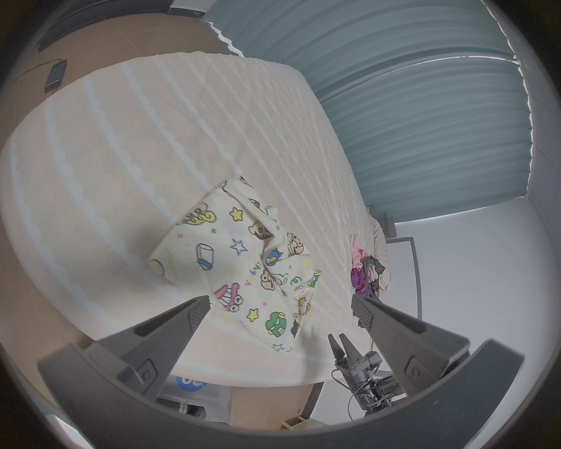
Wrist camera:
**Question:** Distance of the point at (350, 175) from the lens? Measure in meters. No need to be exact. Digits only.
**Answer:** 1.11

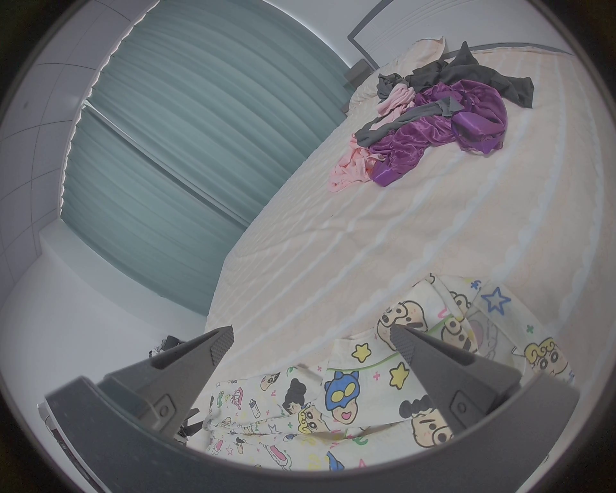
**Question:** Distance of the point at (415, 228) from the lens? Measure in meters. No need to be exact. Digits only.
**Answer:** 0.21

